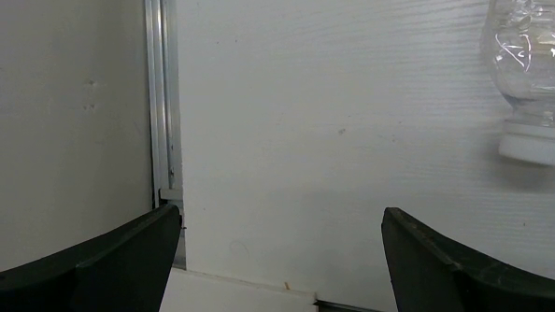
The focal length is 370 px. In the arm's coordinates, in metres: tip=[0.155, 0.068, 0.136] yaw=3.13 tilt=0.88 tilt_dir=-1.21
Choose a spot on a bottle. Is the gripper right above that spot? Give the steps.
Bottle: pixel (540, 30)
Going straight down, the gripper lands at: (358, 182)
Offset right in the image ≈ 0.099 m
Offset up in the image ≈ 0.081 m
Image right, in the arm's axes = (cos(yaw), sin(yaw)) = (cos(3.13), sin(3.13)) = (-1.000, 0.012)
Image up, in the arm's axes = (-sin(yaw), cos(yaw)) = (-0.012, -1.000)
Move = offset right · image right + offset up · image up = 0.099 · (-1.000, 0.012) + 0.081 · (-0.012, -1.000) = (-0.100, -0.080) m
Target = tip + move = (0.155, 0.068) + (-0.100, -0.080) = (0.055, -0.012) m
Distance to move = √((-0.100)² + (-0.080)²) = 0.128 m
Lined up (within 0.02 m)? 0.128 ≥ 0.02, so no
